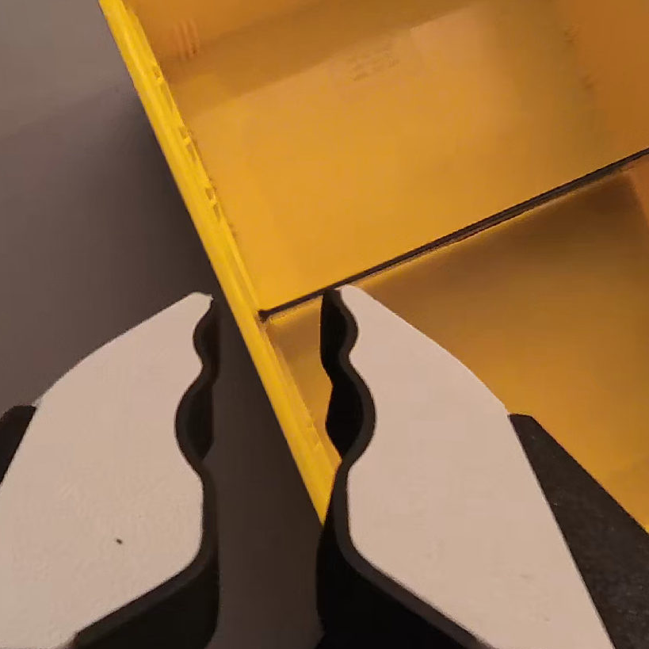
What's the depth to the surface at (x=289, y=574)?
Answer:
It's about 0.291 m away.
Which has the larger distance to the camera, the surface at (x=85, y=122) or the surface at (x=614, y=631)?
Answer:
The surface at (x=85, y=122) is the farther one.
Find the distance between the surface at (x=541, y=6) and the camera.
Answer:
I'd say 0.315 m.
Need depth of the surface at (x=66, y=292) from the camera.
Answer:
0.287 m or so.
Give me the range from the camera to the surface at (x=10, y=86).
Answer:
Roughly 0.289 m from the viewpoint.
